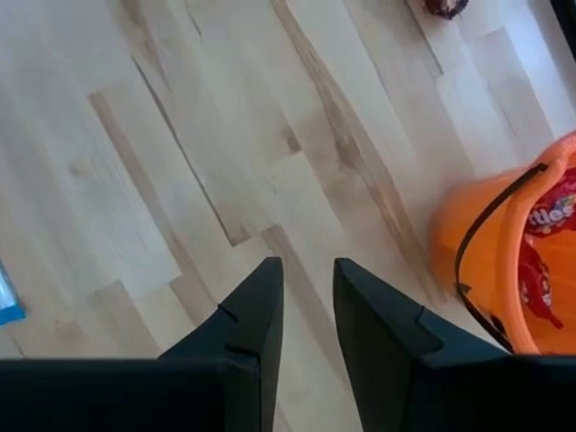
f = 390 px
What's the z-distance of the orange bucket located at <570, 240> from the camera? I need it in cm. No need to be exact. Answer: around 32 cm
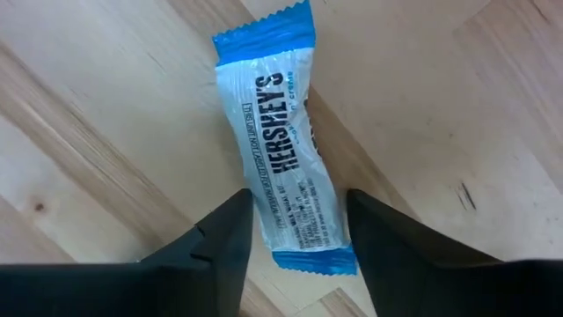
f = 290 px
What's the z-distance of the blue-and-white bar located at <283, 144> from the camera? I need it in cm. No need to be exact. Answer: around 9 cm
